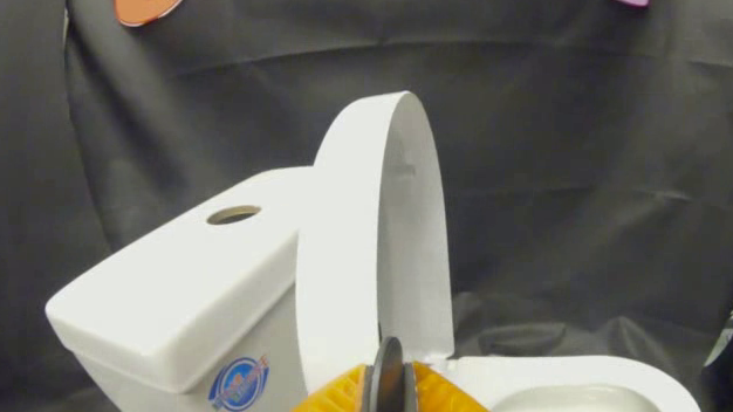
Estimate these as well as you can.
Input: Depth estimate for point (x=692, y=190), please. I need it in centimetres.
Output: 57.1 centimetres
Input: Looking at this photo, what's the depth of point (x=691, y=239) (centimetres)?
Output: 58.8 centimetres
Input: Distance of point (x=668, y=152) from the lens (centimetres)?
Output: 56.9 centimetres
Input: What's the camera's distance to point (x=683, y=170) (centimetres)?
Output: 56.8 centimetres
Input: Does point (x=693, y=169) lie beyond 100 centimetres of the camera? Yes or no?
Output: no
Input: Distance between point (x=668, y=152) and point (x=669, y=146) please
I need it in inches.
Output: 0.6 inches
